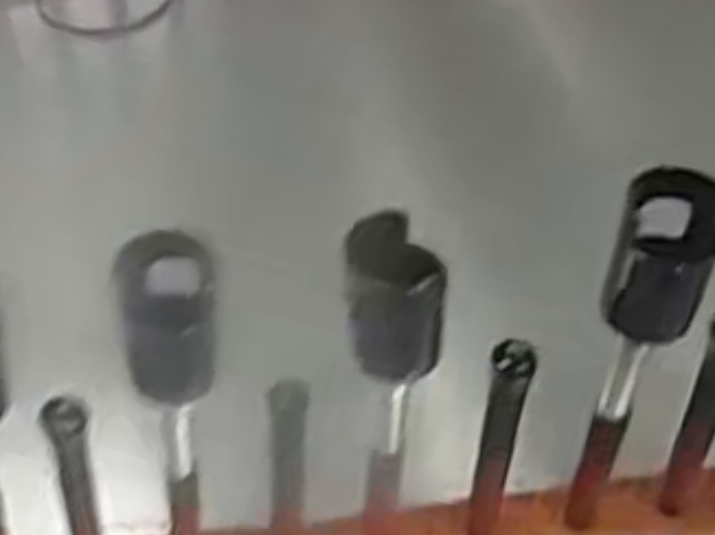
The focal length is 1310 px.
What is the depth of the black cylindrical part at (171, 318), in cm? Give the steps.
Endpoints: (165, 229), (164, 408)
Real size ≈ 7.6 cm
Apparent size = sqrt((165 - 164)^2 + (408 - 229)^2) = 179 px
Distance from the camera = focal length * real size / apparent size = 1310 * 7.6 / 179 = 55.6 cm
